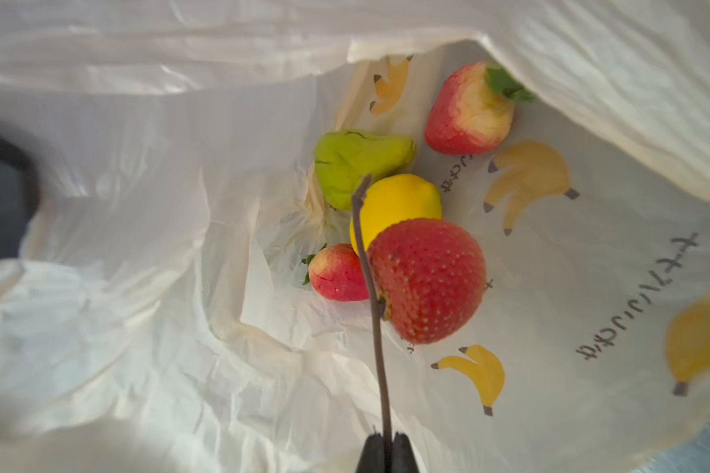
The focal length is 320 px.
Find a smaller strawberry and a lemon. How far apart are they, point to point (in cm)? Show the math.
Smaller strawberry: at (337, 274), depth ≈ 26.5 cm
Lemon: at (399, 198), depth ≈ 23.4 cm
Gap across the image ≈ 7.2 cm
Depth gap = 26.5 - 23.4 = 3.1 cm
Total distance = √(gap across the image² + depth gap²) = √(7.2² + 3.1²) = 7.8 cm
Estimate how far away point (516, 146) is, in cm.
22.0
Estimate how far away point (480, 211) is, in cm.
24.1
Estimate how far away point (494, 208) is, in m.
0.233
